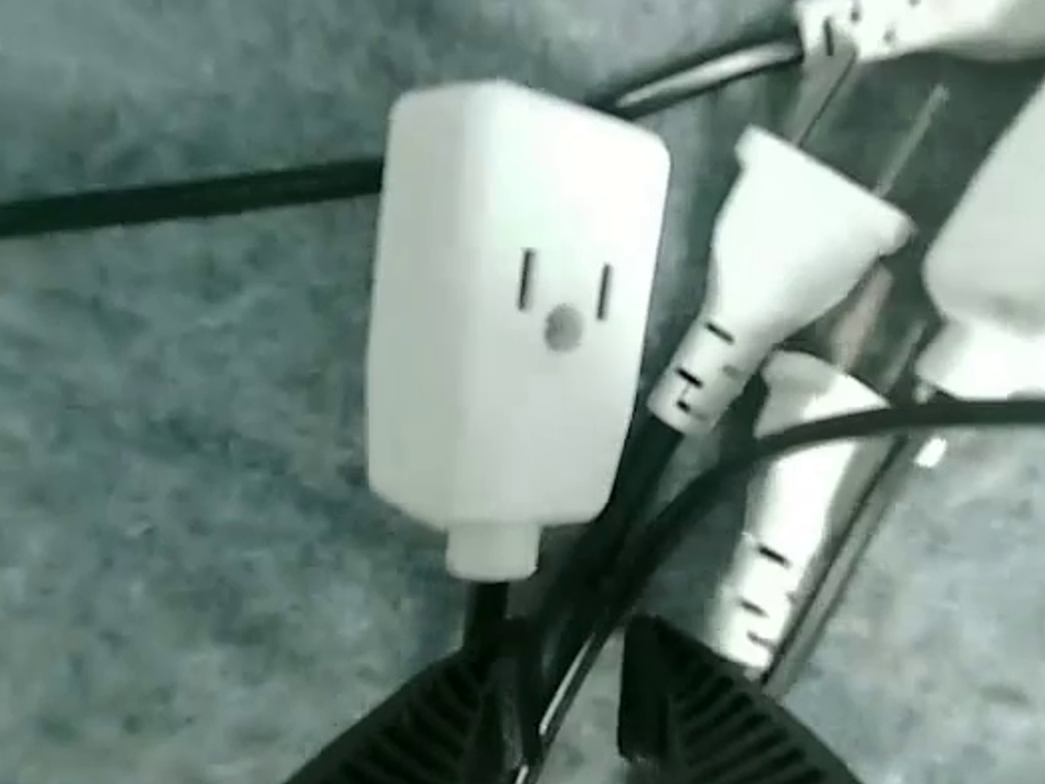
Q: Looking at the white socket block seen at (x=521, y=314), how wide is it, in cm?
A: Looks like 3.3 cm.
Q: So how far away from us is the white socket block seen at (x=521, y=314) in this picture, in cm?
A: Roughly 10.1 cm.
